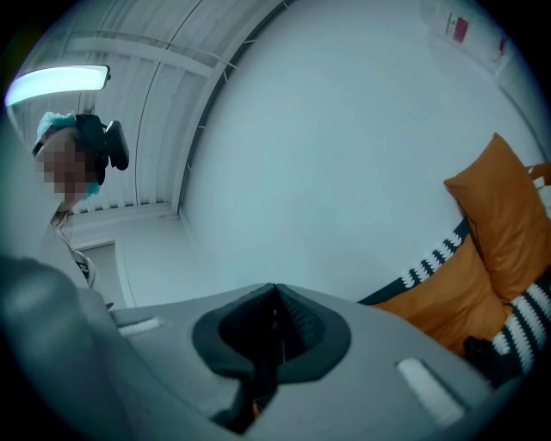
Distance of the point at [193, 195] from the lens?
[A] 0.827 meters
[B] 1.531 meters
[B]
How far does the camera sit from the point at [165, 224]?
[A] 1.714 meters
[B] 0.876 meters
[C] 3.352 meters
[A]
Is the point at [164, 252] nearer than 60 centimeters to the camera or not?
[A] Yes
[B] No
[B]
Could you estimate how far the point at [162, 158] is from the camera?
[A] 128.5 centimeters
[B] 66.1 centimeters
[A]
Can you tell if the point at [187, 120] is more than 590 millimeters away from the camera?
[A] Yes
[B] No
[A]
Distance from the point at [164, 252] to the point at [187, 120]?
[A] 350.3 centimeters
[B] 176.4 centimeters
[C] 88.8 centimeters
[B]
